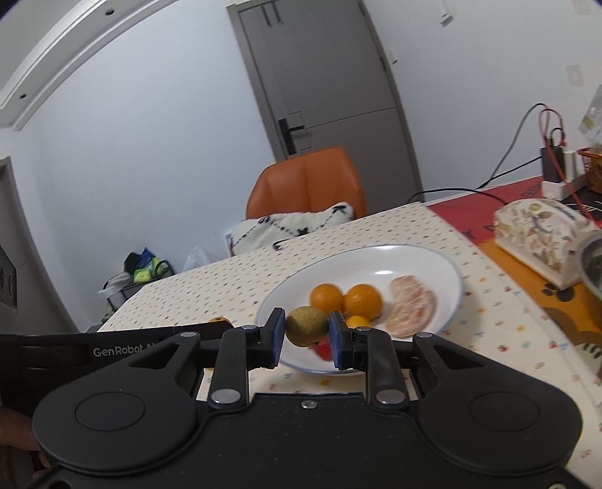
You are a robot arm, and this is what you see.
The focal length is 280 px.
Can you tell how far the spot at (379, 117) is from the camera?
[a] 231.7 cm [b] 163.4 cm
[b] 163.4 cm
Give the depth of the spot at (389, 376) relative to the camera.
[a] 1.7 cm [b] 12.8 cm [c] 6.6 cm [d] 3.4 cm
[c] 6.6 cm
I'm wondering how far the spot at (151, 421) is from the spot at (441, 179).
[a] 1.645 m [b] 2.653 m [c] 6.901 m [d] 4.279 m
[a] 1.645 m
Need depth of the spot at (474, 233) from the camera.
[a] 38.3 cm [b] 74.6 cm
[a] 38.3 cm
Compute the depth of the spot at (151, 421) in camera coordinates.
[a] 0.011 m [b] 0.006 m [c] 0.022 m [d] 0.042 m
[d] 0.042 m
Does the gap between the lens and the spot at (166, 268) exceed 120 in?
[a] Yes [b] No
[b] No
